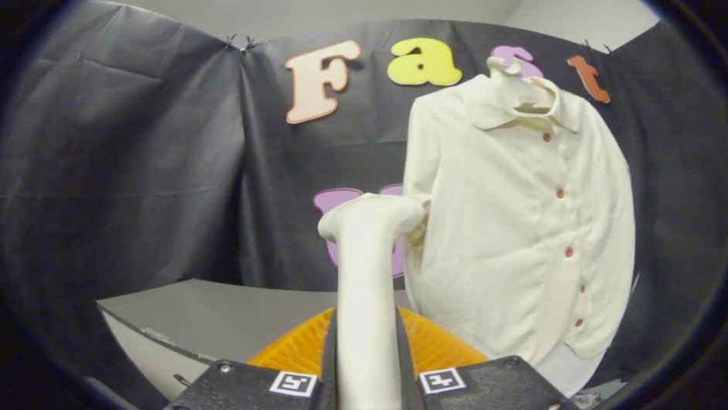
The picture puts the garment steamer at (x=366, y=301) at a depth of 12.3 centimeters.
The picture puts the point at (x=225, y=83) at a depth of 68.5 centimeters.
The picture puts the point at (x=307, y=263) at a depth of 72.5 centimeters.
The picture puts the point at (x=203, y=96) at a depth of 61.0 centimeters.
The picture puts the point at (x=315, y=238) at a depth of 72.6 centimeters.
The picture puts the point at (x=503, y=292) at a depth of 27.9 centimeters.
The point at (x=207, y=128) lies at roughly 61.6 centimeters from the camera.
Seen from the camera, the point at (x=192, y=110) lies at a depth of 57.5 centimeters.
